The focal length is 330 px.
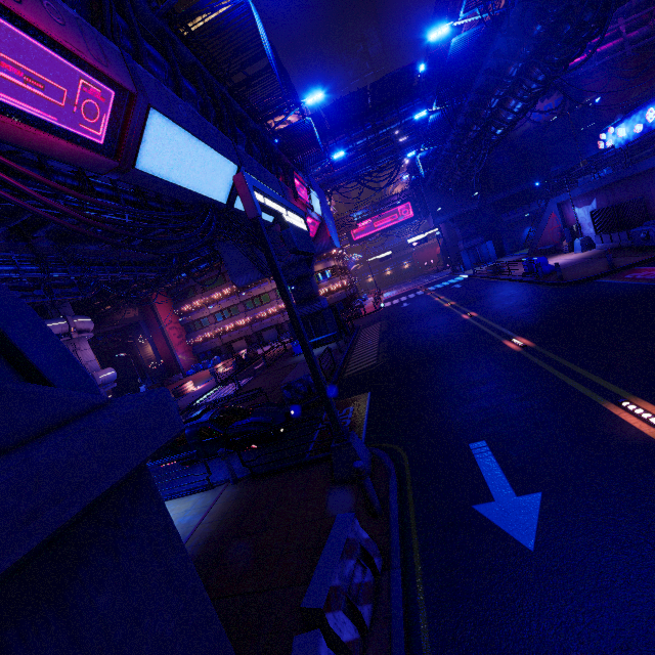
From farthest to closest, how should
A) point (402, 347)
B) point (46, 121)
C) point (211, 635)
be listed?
point (402, 347), point (46, 121), point (211, 635)

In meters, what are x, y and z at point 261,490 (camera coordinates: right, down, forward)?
(-1.71, 4.23, 8.49)

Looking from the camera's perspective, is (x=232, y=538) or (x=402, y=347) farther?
(x=402, y=347)

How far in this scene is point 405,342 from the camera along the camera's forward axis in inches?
746

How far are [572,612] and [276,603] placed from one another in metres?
3.96

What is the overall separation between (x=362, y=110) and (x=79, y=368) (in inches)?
1357

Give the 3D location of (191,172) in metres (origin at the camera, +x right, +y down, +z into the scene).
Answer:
(-3.92, -4.48, 9.46)

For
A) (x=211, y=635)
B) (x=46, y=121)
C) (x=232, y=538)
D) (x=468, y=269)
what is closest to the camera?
(x=211, y=635)

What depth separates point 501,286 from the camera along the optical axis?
2483cm

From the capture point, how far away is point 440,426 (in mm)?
8680

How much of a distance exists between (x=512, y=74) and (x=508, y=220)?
92.2 feet

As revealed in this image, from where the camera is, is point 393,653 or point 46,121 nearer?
point 393,653

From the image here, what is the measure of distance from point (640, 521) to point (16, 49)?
36.3ft

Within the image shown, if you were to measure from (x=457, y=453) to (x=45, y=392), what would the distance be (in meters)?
7.34

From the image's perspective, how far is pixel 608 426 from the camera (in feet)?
21.0

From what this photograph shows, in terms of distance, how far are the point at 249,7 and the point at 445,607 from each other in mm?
14288

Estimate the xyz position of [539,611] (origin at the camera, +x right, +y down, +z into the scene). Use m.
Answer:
(2.51, 3.36, 3.87)

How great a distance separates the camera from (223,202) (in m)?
11.7

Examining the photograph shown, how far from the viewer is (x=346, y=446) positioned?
7.49m

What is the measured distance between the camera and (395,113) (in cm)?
3178

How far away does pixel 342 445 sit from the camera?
7516 mm

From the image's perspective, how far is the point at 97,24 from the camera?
6633mm

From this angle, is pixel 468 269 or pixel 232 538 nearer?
pixel 232 538
